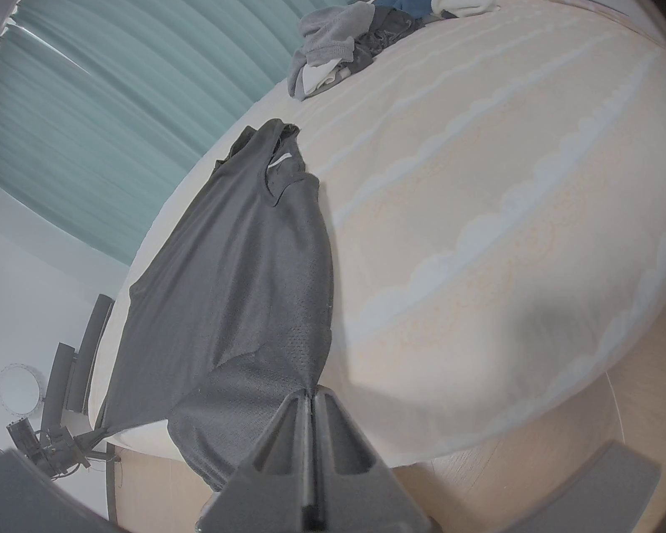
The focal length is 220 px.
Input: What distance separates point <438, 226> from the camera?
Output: About 0.108 meters.
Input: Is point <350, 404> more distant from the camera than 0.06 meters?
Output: yes
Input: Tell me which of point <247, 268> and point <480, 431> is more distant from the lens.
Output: Point <247, 268>.
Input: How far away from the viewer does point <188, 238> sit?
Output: It's 0.318 meters away.
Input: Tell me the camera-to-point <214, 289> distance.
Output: The depth is 0.196 meters.
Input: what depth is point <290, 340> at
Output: About 0.104 meters.
